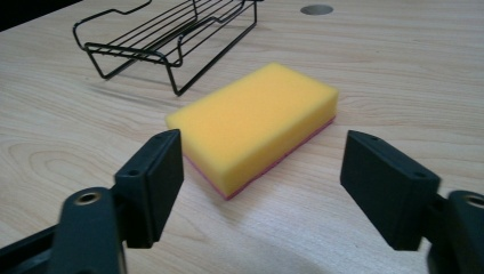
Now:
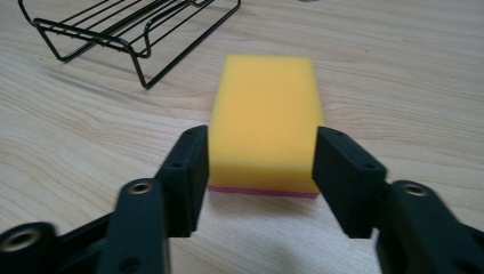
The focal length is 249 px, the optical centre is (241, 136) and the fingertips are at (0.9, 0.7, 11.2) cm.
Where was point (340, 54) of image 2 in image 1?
[353, 56]
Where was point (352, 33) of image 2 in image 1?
[363, 38]
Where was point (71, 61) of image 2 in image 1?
[112, 78]
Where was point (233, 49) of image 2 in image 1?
[253, 59]
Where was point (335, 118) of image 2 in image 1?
[351, 109]
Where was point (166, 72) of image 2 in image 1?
[193, 81]
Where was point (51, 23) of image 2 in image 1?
[99, 45]
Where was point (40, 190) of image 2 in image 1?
[93, 179]
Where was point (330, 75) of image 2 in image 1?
[345, 75]
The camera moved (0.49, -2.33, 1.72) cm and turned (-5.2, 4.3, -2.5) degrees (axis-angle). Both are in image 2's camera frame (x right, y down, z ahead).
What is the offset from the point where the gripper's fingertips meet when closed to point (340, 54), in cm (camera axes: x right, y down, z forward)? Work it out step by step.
Same point in image 1: (353, 56)
Lens distortion: small
Corrected for the turn = (353, 56) rotated by (5.2, -4.3, 2.5) degrees = (338, 38)
Disparity in y = 38 − 54 = -16 px
Pixels from centre = 38 − 136 = -98 px
Depth = (focal length × move down − pixels from centre × move ahead) ÷ disparity = (249 × (-2.33) − (-98) × 1.72) ÷ (-16) = (-580.17 − (-168.56)) ÷ (-16) = -411.61 ÷ (-16) = 25.7 cm
Right of the camera ≈ 10.3 cm
Down from the camera ≈ -8.6 cm
Offset = (right, down, depth) − fingertips = (10.3, -8.6, 25.7) − (0.9, 0.7, 11.2) = (9.4, -9.3, 14.5) cm
Would the fingertips close on that exact spot? no
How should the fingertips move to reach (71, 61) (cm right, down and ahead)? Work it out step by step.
Same point in image 1: (112, 78)
Lens distortion: small
Corrected for the turn = (112, 78) rotated by (5.2, -4.3, 2.5) degrees = (87, 44)
Disparity in y = 44 − 61 = -17 px
Pixels from centre = 44 − 136 = -92 px
Depth = (focal length × move down − pixels from centre × move ahead) ÷ disparity = (249 × (-2.33) − (-92) × 1.72) ÷ (-17) = (-580.17 − (-158.24)) ÷ (-17) = -421.93 ÷ (-17) = 24.8 cm
Right of the camera ≈ -17.1 cm
Down from the camera ≈ -7.6 cm
Offset = (right, down, depth) − fingertips = (-17.1, -7.6, 24.8) − (0.9, 0.7, 11.2) = (-18.0, -8.3, 13.6) cm
Would the fingertips close on that exact spot? no
